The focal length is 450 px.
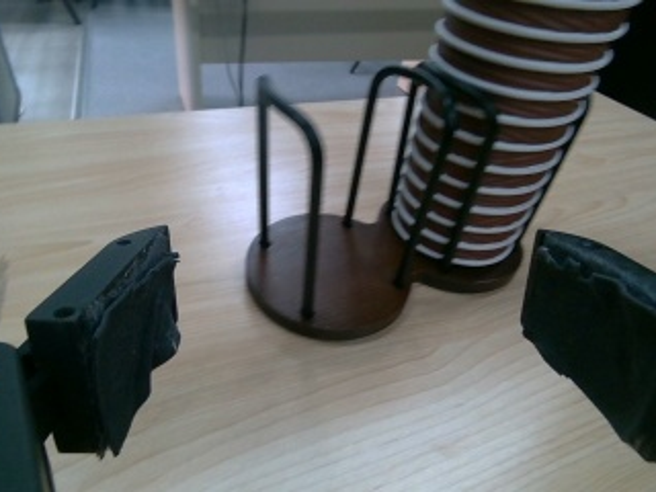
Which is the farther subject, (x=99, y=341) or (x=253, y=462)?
(x=253, y=462)

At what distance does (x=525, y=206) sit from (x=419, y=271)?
0.076 m

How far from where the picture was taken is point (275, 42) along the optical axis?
149.5 cm

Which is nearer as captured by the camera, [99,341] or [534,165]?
[99,341]

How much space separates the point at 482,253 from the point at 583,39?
0.131 metres

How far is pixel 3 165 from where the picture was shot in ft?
1.148

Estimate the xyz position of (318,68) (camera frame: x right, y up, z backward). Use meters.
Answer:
(-0.054, 0.985, -2.469)

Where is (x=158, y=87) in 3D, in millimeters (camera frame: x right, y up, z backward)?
(-807, 757, -2074)

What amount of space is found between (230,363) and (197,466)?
5.5 cm

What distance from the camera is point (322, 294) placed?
0.269m

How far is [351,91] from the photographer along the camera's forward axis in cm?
226.5

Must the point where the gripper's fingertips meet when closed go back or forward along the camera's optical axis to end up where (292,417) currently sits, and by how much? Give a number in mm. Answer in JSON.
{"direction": "forward", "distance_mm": 105}

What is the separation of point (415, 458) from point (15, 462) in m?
0.198

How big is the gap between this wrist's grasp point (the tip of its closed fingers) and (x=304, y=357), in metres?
0.144

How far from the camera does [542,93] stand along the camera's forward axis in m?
0.218

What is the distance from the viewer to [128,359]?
0.074 metres

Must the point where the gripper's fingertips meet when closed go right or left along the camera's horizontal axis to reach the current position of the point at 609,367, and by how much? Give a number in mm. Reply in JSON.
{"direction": "right", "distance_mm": 45}

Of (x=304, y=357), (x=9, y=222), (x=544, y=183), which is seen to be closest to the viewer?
(x=304, y=357)

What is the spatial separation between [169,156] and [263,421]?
0.862 ft

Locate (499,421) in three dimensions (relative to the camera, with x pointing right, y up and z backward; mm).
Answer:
(88, -90, -232)

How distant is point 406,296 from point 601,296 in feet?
0.654

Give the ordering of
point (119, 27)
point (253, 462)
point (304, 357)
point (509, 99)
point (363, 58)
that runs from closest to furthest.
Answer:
point (253, 462) → point (509, 99) → point (304, 357) → point (363, 58) → point (119, 27)

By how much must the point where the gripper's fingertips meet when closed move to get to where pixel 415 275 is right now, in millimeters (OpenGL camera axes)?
(53, -12, -182)

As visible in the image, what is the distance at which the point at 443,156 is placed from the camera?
228mm

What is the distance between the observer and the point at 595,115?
58.5 centimetres

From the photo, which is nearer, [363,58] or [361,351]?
[361,351]

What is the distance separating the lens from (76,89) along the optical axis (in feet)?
6.414
